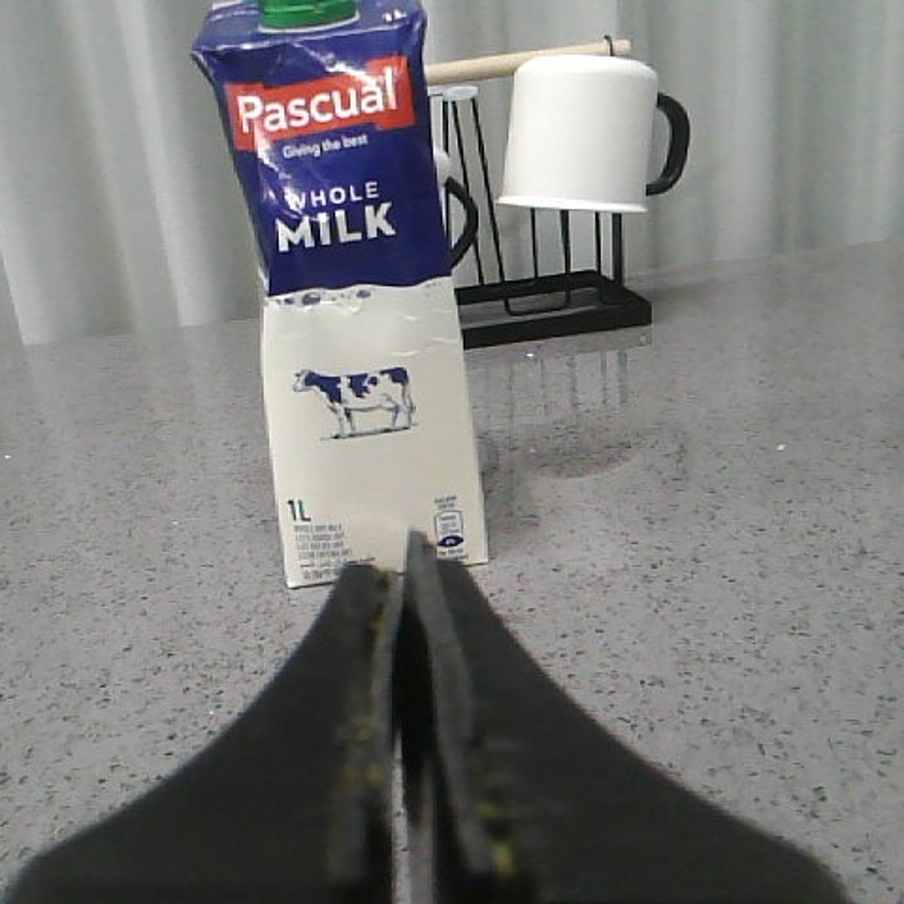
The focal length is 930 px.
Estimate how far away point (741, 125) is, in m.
0.754
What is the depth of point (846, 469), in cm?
38.2
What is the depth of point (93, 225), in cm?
75.7
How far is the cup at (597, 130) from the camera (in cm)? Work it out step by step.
Real span: about 8.5 cm
Endpoints: (591, 209), (603, 57)
Apparent span = sqrt((603 - 591)^2 + (209 - 57)^2) = 152 px
Depth = focal length * real span / apparent span = 930 * 8.5 / 152 = 52.0 cm
